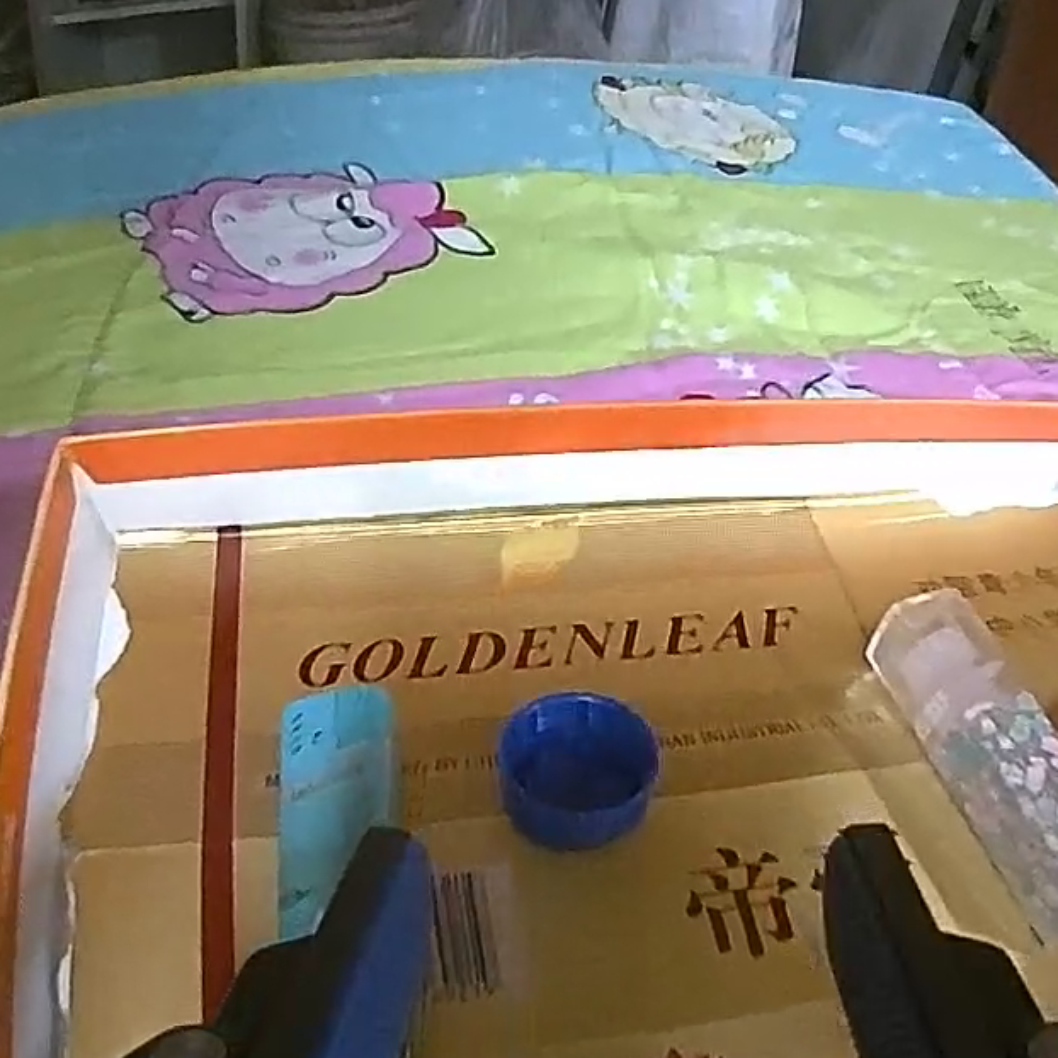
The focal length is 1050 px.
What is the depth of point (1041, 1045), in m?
0.077
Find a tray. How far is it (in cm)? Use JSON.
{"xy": [36, 756], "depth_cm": 17.4}
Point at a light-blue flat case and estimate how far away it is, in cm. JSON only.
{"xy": [337, 798], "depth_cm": 18.0}
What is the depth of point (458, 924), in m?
0.179
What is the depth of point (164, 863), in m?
0.178
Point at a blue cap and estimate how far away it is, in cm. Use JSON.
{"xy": [580, 767], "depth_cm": 19.6}
